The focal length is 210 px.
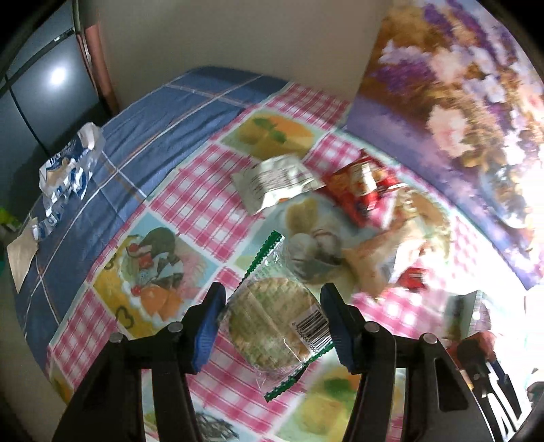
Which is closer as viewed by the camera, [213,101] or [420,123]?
[420,123]

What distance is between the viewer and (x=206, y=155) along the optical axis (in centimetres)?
25.4

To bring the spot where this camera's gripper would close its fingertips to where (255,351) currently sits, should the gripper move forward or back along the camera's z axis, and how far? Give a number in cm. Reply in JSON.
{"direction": "back", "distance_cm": 4.0}

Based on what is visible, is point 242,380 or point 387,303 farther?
point 387,303

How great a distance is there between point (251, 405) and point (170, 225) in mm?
198

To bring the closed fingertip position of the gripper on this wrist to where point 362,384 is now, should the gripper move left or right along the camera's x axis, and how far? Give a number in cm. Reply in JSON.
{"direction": "right", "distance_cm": 2.8}

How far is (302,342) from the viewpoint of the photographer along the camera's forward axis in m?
0.090

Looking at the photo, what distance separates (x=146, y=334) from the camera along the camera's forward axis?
0.158m

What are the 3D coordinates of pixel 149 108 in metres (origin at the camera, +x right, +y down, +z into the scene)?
(-0.250, -0.254, 0.316)

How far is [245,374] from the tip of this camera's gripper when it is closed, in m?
0.093

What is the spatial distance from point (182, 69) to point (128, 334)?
2.333 ft

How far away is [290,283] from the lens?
10.2 centimetres

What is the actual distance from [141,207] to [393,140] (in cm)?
36.3

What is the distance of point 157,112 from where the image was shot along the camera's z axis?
1.012 ft

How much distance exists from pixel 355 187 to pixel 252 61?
41.3 centimetres

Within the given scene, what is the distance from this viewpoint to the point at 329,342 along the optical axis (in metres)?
0.093

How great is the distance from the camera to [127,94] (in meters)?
0.710

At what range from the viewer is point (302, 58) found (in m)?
0.315

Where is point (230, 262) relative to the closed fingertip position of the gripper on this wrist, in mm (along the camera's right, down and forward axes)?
(-38, -7, 65)

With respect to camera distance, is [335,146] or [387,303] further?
[335,146]

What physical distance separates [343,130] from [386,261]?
23.5 centimetres

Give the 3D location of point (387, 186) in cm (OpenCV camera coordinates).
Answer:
(13.0, -5.3, 20.3)

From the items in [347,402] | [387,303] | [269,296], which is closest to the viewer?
[269,296]

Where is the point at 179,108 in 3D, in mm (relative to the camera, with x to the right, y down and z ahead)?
(-170, -232, 311)

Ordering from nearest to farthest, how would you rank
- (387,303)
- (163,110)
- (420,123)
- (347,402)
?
(347,402)
(387,303)
(420,123)
(163,110)

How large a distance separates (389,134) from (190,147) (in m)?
0.294

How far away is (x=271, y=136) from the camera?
0.903 feet
